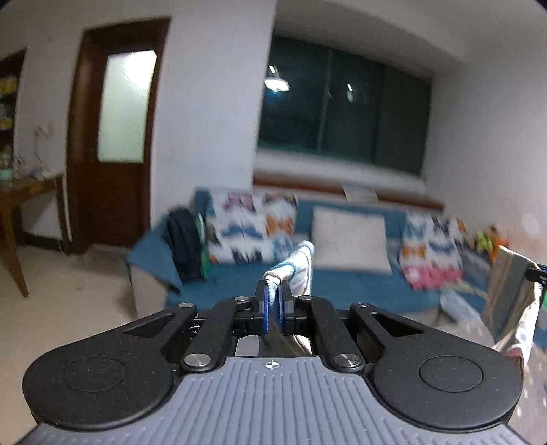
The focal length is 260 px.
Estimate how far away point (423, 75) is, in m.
2.28
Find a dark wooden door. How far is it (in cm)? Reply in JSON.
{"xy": [113, 150], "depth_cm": 188.0}
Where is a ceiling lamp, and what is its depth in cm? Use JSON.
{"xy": [276, 81], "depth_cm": 221.8}
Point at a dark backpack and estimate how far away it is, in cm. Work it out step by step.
Position in the image: (184, 246)
Opposite edges: (170, 248), (200, 241)
Size in pixels = sqrt((200 - 170)**2 + (248 - 241)**2) = 31 px
True size ~ 15.2 cm
Depth = focal length * true size / size in pixels = 260 * 15.2 / 31 = 127.5 cm
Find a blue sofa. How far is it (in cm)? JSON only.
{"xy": [342, 287], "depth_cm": 142.0}
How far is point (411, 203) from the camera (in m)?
2.15
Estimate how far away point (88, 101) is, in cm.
158.0
